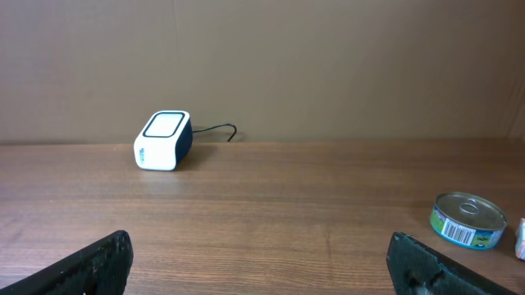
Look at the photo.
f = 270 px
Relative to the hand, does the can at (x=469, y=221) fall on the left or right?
Looks like right.
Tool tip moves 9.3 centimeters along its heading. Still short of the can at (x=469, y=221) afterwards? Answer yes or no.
yes
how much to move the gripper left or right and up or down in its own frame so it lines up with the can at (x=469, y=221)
You'd move 25.8 centimeters to the right and 14.9 centimeters down.
